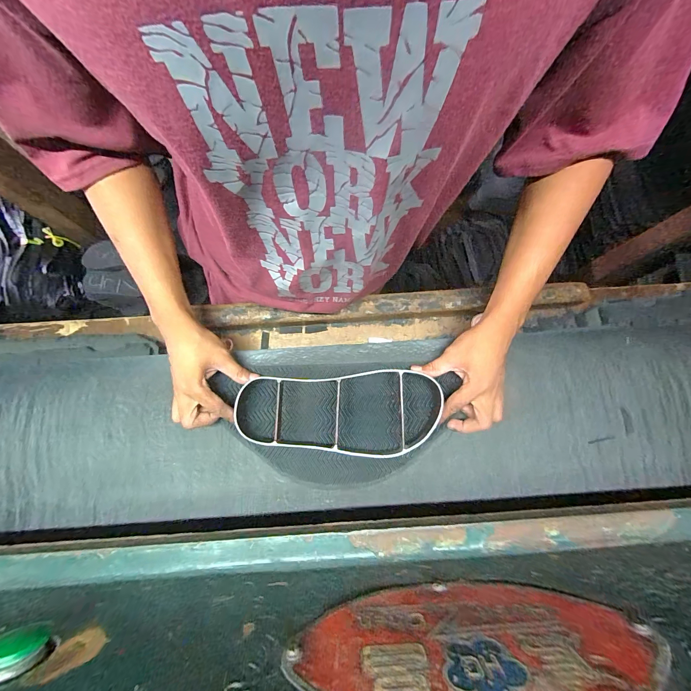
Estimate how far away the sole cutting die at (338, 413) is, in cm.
39.8
